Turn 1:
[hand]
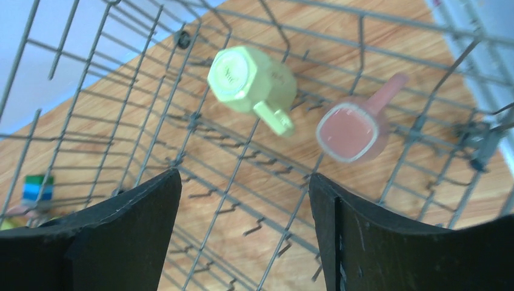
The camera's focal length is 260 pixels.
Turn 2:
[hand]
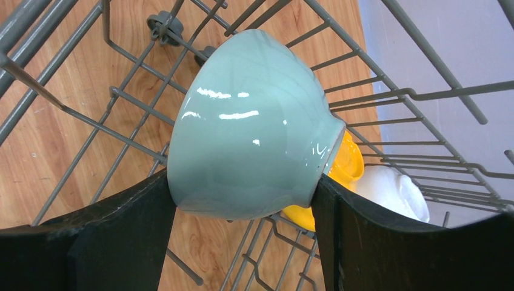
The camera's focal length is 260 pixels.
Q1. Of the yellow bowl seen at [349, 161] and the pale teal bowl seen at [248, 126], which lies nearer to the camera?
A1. The pale teal bowl

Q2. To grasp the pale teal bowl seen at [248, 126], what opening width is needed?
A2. 2.8 inches

